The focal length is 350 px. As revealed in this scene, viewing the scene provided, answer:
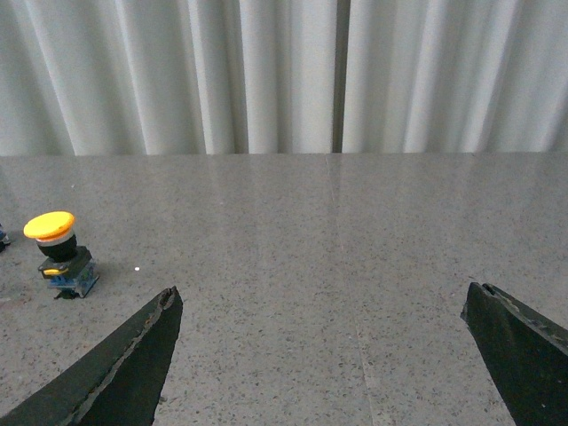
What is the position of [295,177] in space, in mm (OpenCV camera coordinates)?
(19, -63, 568)

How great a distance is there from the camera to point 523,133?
26.13 inches

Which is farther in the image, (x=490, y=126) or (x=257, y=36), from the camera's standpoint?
(x=490, y=126)

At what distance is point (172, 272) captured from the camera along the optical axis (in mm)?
362

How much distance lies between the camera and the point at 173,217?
46.1 centimetres

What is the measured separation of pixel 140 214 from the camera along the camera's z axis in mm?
470

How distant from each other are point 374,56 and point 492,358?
60.9cm

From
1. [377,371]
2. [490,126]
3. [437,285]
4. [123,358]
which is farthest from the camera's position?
[490,126]

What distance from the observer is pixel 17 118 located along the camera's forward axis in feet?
2.132

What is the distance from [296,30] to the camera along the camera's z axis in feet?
1.941

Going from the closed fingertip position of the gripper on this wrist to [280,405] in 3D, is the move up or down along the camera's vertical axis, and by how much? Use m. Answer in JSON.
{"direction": "down", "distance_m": 0.103}

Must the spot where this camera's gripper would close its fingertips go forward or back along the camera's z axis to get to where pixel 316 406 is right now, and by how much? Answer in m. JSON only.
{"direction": "forward", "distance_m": 0.134}

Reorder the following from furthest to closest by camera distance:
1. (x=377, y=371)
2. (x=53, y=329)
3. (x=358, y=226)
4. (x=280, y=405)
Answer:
(x=358, y=226) > (x=53, y=329) > (x=377, y=371) > (x=280, y=405)

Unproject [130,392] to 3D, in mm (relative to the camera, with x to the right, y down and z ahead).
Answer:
(-32, 36, 73)

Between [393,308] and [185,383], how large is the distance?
181 millimetres

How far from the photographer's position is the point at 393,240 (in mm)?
404

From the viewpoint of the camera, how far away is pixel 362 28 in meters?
0.573

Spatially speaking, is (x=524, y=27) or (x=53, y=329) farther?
(x=524, y=27)

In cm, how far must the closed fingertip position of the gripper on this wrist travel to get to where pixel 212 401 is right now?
18.1

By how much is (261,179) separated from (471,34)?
43.5 centimetres

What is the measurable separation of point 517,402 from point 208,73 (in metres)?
0.631

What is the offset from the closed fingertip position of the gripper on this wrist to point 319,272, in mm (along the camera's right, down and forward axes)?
(27, 33, 257)

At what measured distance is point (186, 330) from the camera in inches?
11.53

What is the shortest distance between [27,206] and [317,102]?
48.7cm

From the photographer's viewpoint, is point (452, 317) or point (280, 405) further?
point (452, 317)

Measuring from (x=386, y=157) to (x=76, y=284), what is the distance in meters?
0.523

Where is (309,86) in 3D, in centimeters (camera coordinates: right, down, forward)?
(4.4, -23.3, 62.8)
